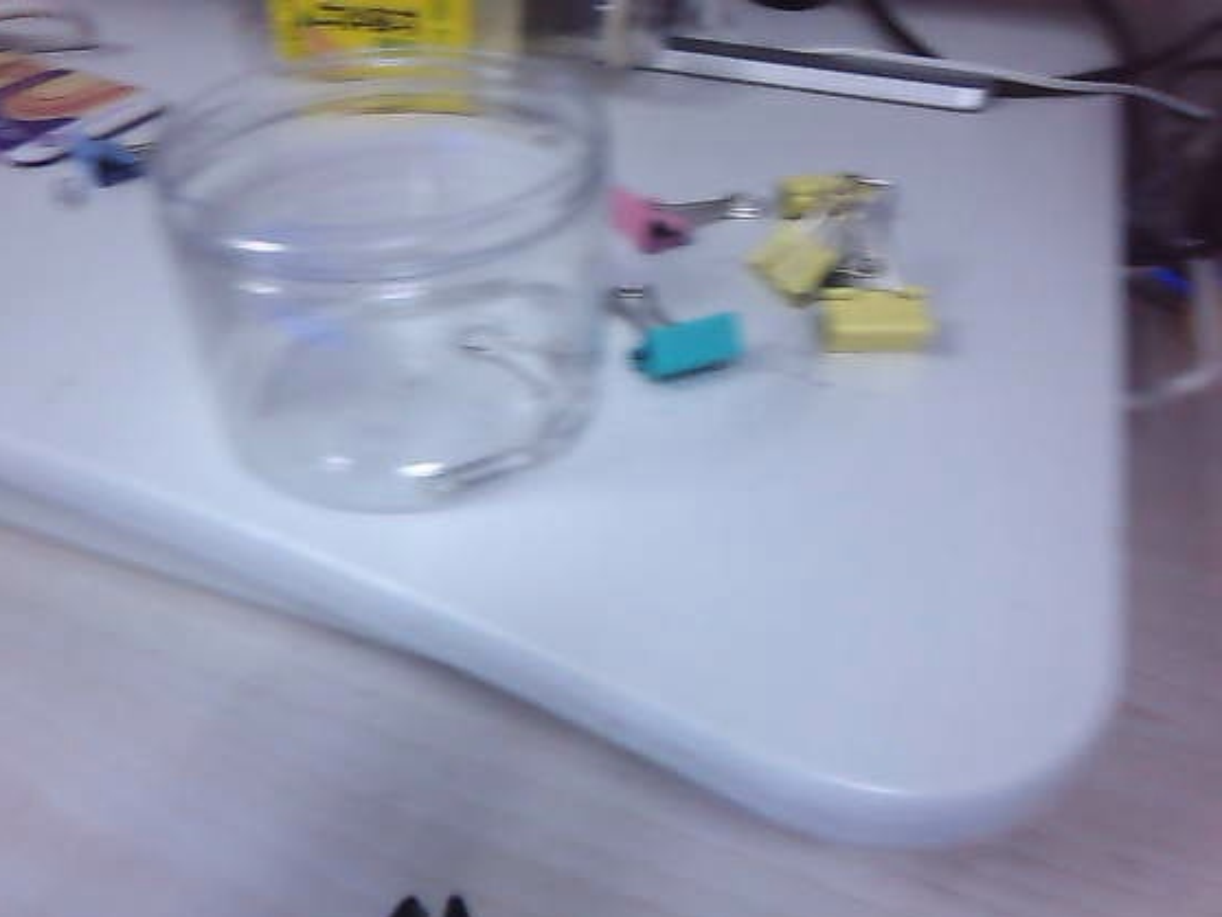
1. Which side of the pink clip at (654, 229) is the midpoint between the pink clip at (654, 229) and the yellow clip at (863, 319), right or left?
Right
2. If your gaze crosses the photo side to side and lands on the pink clip at (654, 229) earlier than the yellow clip at (863, 319), which edge is it heading toward, left or right?
Right
